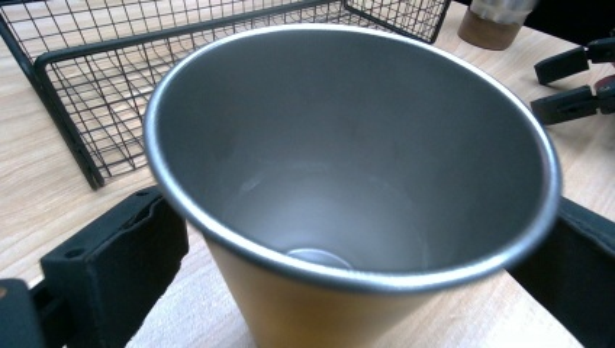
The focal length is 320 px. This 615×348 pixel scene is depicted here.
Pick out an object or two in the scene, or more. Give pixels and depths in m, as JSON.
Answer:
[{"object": "cup", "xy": [348, 167], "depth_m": 0.122}]

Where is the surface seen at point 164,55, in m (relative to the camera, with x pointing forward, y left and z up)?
(0.298, 0.135, 0.112)

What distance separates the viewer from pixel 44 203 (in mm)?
175

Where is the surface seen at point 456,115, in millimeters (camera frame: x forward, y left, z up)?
(91, -44, 17)

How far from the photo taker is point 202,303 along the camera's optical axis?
0.486 feet

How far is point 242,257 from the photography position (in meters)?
0.037

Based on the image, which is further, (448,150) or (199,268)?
(199,268)

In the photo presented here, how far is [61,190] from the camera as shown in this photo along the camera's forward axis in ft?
0.599

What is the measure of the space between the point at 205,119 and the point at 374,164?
0.063 m

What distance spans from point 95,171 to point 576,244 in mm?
207

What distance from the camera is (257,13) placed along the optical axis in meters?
0.182

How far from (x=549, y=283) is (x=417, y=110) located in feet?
0.189

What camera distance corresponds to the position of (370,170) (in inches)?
4.69

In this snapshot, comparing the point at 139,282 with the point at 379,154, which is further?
the point at 379,154

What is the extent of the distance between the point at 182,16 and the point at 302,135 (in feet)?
1.110

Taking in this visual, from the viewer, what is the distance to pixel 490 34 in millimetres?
366

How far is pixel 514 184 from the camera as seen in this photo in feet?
0.227

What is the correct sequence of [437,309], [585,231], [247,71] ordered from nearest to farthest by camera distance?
[585,231], [247,71], [437,309]
